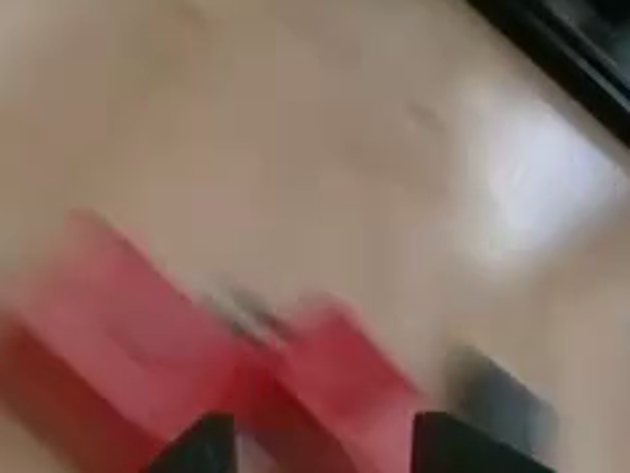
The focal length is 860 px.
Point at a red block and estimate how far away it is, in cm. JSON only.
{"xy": [112, 362], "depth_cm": 19.3}
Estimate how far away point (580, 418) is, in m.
0.367
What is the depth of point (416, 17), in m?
0.532
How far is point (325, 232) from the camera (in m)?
0.329
